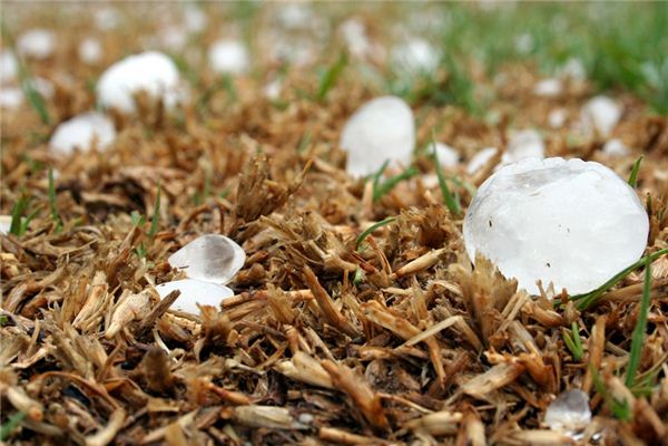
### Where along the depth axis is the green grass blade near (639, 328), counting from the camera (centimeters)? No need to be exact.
25 centimeters.

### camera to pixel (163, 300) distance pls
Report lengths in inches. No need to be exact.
11 inches.

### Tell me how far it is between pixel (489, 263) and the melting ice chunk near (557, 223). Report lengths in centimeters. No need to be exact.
2 centimeters.

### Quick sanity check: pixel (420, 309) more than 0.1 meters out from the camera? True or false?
True.

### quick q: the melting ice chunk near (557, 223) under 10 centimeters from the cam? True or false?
False.

